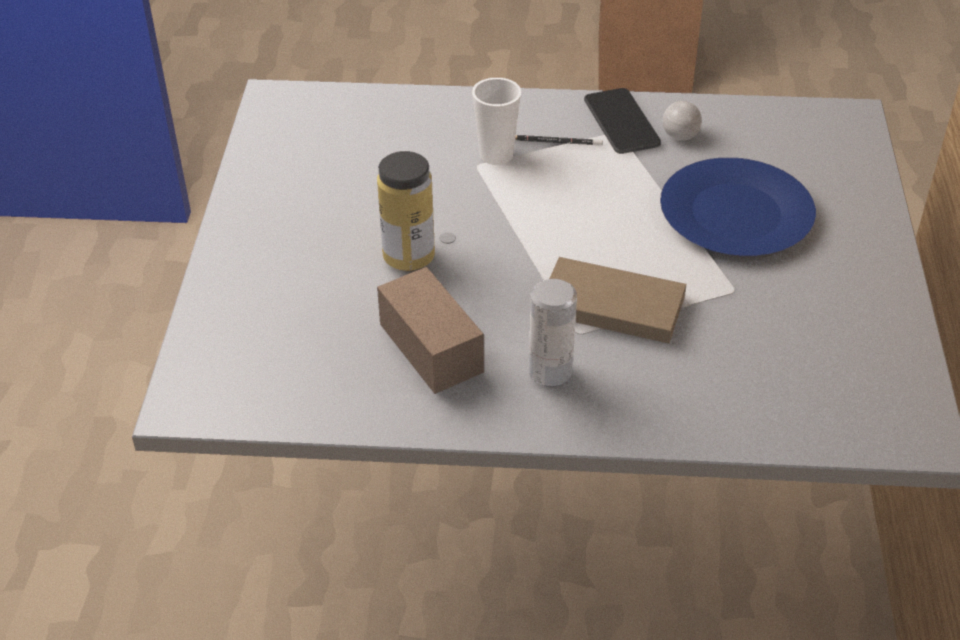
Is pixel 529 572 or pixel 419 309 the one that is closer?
pixel 419 309

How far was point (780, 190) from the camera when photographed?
74.56 inches

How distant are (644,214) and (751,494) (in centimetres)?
82.5

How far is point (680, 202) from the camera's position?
1876 mm

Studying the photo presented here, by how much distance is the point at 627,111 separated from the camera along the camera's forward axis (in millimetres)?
2032

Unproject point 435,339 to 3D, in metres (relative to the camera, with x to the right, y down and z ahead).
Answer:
(-0.052, 0.023, 1.612)

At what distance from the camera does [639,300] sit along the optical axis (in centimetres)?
171.7

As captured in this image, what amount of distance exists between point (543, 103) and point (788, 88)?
1.535 m

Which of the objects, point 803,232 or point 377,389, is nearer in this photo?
point 377,389

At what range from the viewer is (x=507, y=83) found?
1.917 meters

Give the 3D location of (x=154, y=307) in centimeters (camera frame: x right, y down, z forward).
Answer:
(-68.1, -2.6, 286.7)

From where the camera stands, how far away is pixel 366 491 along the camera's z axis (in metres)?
2.512

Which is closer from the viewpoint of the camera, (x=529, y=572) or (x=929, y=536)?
(x=929, y=536)

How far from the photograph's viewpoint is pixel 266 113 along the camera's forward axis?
2052 mm

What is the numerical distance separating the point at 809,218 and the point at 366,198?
1.984 ft

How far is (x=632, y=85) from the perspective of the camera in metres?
3.394

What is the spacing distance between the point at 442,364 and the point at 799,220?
559 millimetres
